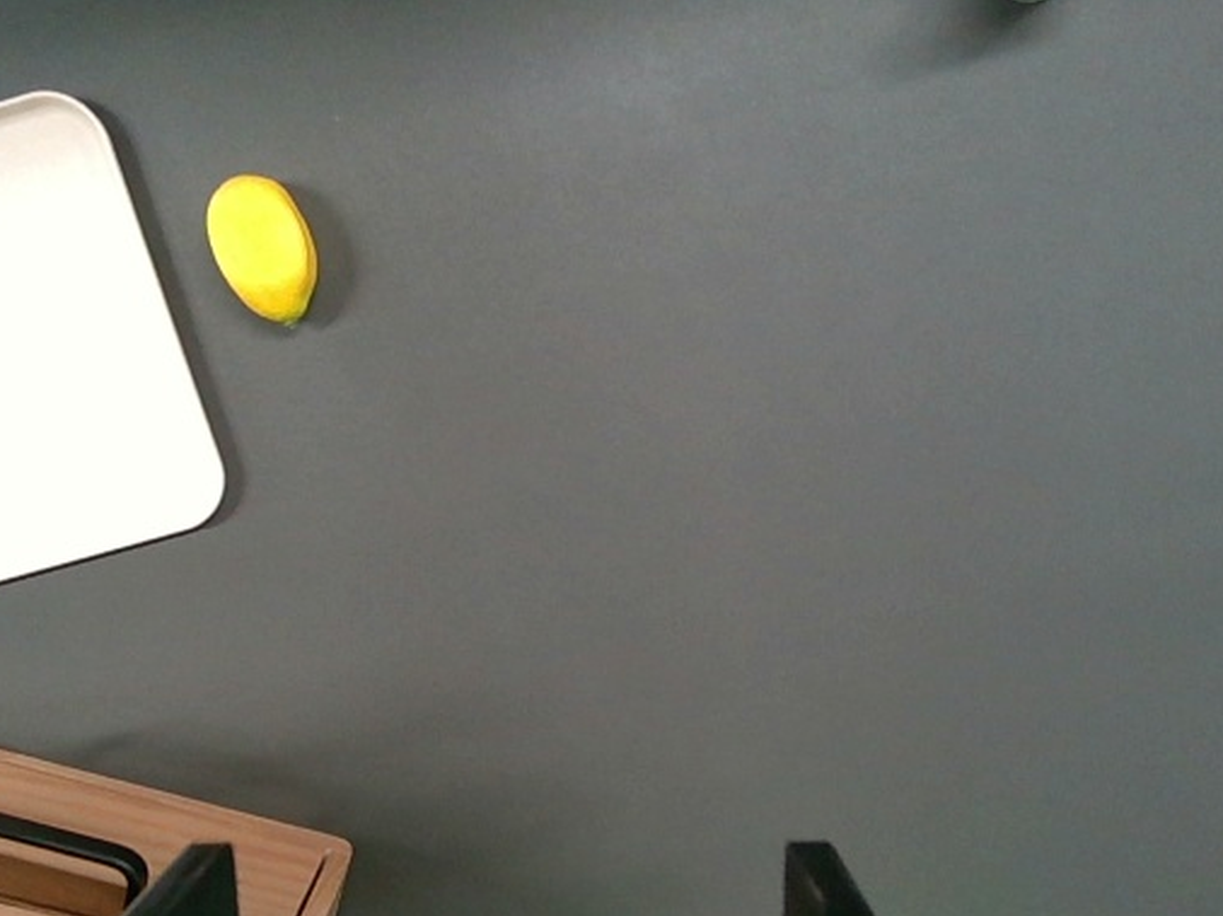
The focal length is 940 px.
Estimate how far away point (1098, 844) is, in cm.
66.3
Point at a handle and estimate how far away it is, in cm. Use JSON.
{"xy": [126, 864], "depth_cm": 51.9}
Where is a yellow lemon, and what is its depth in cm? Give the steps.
Position in the image: (254, 225)
Endpoints: (229, 179), (298, 317)
Size in pixels = √((298 − 229)² + (317 − 179)²) = 154 px
Actual size ≈ 8.3 cm
Depth = focal length × actual size / size in pixels = 940 × 8.3 / 154 = 50.7 cm
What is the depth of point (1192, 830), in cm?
66.3
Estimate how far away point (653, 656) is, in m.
0.622
